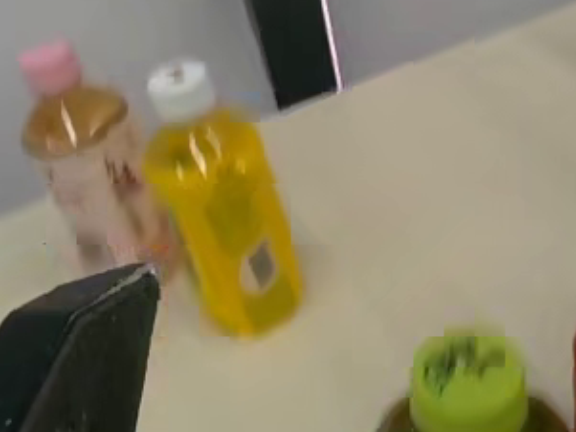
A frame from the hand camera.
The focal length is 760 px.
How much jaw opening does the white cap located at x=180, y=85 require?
2.9 cm
